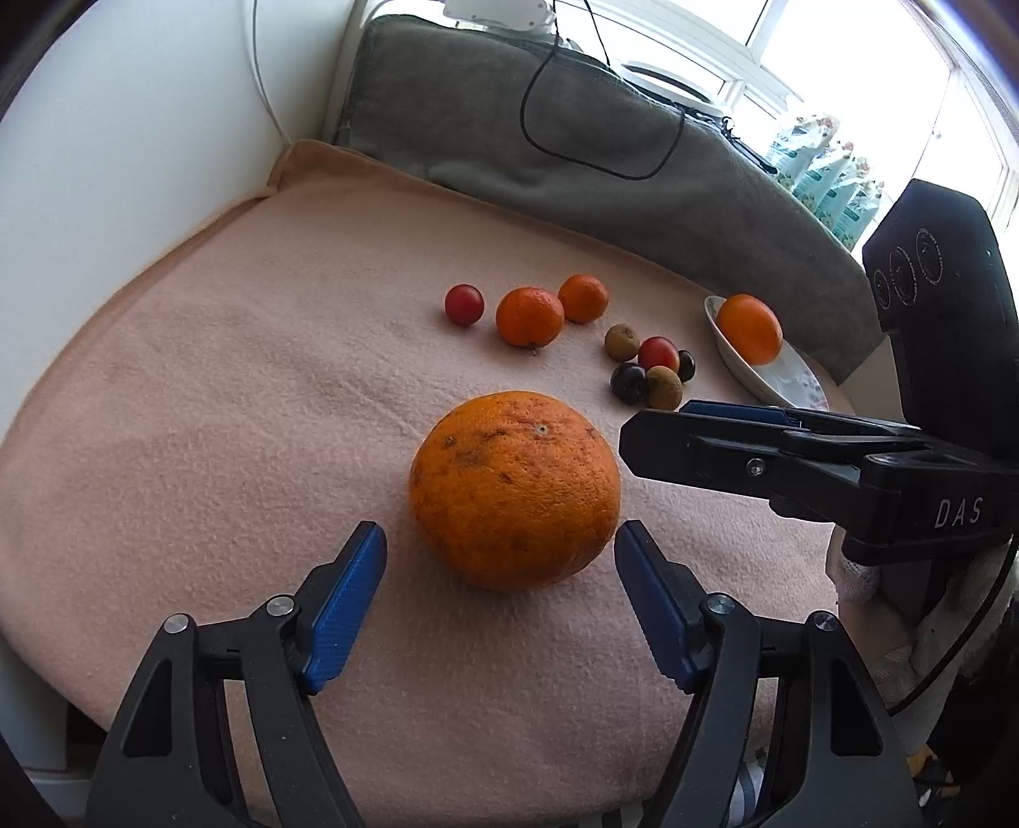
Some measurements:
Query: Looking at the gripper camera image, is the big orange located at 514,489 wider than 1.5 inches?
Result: Yes.
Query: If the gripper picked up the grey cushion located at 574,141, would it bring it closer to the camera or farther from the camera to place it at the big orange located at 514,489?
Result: Closer.
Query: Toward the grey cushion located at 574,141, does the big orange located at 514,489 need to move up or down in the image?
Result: Up.
